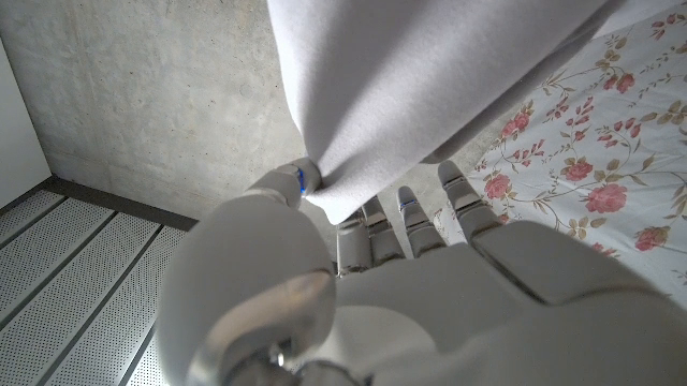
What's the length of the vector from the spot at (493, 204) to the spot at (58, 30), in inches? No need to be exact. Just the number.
59
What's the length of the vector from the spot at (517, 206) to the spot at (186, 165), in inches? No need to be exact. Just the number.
49
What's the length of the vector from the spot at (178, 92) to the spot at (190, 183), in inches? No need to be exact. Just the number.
15
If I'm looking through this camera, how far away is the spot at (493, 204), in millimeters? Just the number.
750
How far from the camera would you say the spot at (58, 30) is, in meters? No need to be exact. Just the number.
0.78
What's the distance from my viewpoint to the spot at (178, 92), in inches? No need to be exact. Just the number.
35
